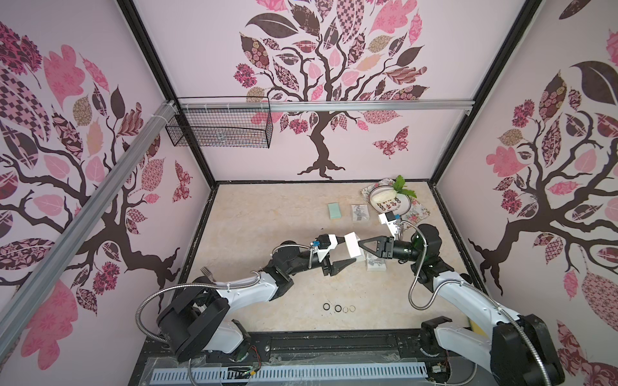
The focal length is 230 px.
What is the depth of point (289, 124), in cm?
103.4
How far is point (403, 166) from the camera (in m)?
1.22
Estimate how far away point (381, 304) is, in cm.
84.0
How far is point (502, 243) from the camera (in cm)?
84.2
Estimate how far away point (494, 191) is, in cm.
86.4
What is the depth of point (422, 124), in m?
1.05
